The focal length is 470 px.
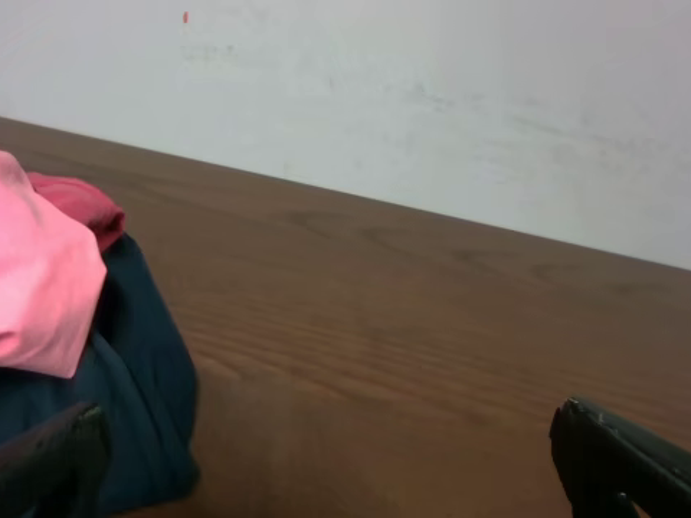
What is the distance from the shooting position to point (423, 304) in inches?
17.34

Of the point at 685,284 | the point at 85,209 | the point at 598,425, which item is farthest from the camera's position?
the point at 685,284

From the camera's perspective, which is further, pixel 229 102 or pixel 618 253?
pixel 618 253

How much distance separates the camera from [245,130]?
578 millimetres

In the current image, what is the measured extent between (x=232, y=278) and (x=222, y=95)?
0.265 metres

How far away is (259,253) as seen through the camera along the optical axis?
0.449 meters

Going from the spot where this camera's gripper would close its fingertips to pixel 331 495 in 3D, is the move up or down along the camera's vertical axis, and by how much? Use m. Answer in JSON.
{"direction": "down", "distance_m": 0.099}

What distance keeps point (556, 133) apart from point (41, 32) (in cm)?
61.8

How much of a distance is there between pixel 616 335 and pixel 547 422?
0.180 metres

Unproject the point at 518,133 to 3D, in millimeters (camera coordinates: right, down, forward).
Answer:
(209, -152, 569)

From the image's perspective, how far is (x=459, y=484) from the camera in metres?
0.285

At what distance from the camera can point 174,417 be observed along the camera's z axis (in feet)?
0.828

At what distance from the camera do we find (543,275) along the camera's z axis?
21.47 inches

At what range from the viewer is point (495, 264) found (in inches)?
21.36

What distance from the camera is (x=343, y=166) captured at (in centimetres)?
59.7

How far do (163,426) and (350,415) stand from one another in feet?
0.406

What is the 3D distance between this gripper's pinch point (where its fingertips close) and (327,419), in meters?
0.220

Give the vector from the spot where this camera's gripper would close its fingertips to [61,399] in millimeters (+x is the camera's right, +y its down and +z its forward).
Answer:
(-127, 31, 115)

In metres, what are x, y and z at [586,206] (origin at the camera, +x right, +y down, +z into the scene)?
(0.314, -0.069, 0.616)

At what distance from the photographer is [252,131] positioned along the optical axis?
578 mm

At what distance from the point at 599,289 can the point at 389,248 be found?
25.4 cm

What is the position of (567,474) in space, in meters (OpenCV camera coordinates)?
(0.043, 0.042, 0.091)

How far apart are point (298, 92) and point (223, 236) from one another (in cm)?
20.7

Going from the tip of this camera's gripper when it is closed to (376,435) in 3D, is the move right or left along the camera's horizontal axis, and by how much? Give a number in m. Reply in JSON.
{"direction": "right", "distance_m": 0.023}

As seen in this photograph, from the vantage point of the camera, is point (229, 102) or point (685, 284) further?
point (685, 284)

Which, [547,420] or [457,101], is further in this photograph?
[457,101]

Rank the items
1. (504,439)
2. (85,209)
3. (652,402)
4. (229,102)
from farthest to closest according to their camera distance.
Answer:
(229,102) > (652,402) > (504,439) > (85,209)
